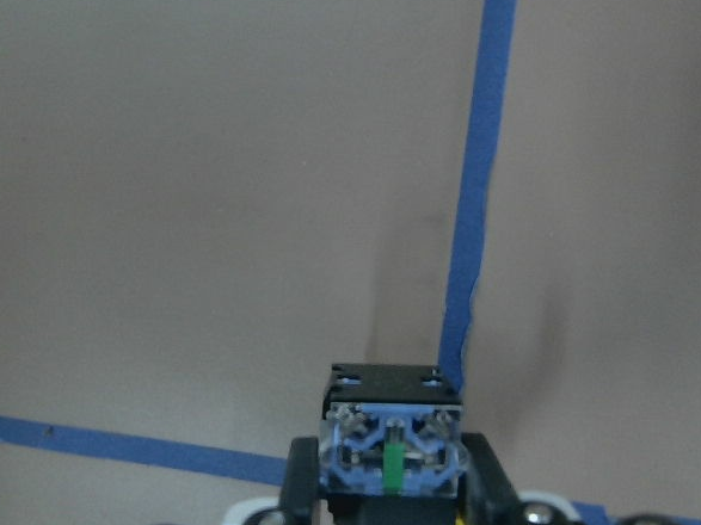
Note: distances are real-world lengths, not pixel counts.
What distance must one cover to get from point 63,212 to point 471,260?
0.455 feet

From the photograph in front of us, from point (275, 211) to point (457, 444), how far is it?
0.299ft

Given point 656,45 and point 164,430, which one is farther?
point 164,430

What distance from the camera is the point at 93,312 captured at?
19.1cm

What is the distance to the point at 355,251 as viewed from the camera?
0.18 m

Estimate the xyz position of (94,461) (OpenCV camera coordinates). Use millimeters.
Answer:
(-90, 70, 194)

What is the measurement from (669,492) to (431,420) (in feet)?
0.28

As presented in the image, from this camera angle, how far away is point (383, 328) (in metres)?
0.18

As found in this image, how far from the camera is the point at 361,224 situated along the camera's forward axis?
0.18 m

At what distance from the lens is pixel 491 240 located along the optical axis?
175 millimetres

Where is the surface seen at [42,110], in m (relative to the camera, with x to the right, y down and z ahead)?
(-0.106, -0.052, 0.189)

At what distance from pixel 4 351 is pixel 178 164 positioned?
0.305ft

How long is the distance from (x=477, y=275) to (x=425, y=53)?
71 mm

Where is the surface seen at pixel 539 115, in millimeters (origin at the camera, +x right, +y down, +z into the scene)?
(58, -45, 172)

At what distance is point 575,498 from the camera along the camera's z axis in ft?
0.58

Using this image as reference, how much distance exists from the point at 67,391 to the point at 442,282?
0.14m

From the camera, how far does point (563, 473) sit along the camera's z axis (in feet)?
0.58

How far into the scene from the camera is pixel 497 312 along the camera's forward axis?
0.577ft

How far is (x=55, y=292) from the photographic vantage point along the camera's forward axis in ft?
0.63

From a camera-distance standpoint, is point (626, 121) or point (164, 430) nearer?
point (626, 121)
